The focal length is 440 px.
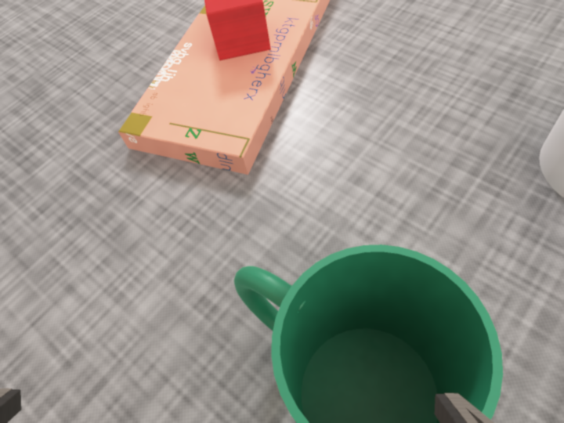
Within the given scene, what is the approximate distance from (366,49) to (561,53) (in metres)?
0.149

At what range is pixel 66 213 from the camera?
31.6 cm

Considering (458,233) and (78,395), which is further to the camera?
(458,233)

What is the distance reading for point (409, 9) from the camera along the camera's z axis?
0.393m

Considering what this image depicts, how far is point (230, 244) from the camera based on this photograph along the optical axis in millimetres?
288

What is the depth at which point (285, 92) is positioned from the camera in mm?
352

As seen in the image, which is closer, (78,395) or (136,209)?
(78,395)

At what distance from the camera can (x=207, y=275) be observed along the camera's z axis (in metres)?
0.278

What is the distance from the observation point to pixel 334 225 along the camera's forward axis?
286mm

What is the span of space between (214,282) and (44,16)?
36.4 centimetres

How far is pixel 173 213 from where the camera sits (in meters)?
0.306

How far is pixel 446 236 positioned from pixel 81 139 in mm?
282

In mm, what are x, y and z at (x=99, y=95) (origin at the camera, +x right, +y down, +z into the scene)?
(-156, -99, 380)

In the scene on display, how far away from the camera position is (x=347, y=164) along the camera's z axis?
0.311 m

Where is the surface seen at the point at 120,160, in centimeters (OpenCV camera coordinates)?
(-12.3, -3.9, 33.8)

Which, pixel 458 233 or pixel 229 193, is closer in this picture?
pixel 458 233

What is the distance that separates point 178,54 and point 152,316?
0.709 feet
